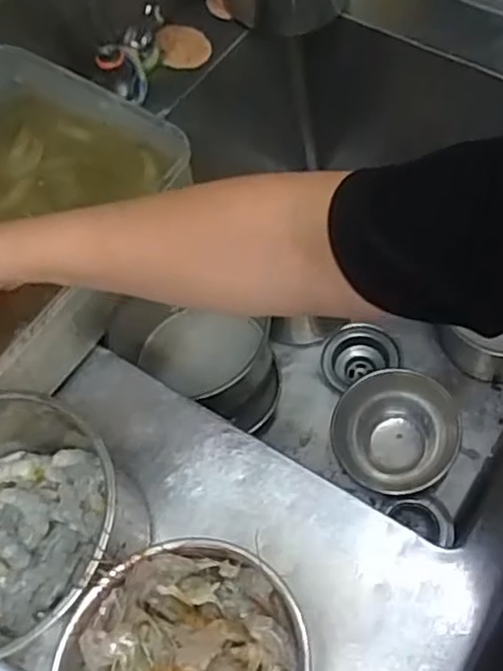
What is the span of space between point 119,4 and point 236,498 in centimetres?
56.9

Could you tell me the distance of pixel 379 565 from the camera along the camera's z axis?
0.52 m

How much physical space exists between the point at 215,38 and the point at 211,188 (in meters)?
0.52

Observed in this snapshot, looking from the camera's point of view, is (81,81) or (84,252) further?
(81,81)

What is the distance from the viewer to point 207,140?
1.08 m

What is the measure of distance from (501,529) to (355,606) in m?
0.13

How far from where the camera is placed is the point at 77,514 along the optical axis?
53.0 cm

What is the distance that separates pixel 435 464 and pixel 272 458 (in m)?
0.34

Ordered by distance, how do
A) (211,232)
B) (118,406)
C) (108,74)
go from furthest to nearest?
(108,74)
(118,406)
(211,232)

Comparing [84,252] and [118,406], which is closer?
[84,252]

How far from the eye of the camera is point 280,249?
0.41 meters

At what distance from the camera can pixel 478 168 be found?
349mm

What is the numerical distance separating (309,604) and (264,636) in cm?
10.6

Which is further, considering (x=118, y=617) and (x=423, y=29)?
(x=423, y=29)

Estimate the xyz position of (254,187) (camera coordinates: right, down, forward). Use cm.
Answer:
(0.4, -9.0, 41.3)

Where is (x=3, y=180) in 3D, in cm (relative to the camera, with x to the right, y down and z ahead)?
(-22.0, -14.1, 65.6)

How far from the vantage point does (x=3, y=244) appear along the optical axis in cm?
47.4

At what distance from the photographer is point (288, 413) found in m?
0.96

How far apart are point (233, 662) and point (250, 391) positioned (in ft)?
1.65

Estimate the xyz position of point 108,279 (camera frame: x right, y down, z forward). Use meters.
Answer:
(-0.092, -0.038, 0.473)

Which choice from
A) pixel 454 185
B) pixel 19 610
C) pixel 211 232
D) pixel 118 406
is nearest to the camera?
pixel 454 185

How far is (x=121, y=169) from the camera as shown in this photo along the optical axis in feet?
2.32

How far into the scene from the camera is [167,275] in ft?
1.48
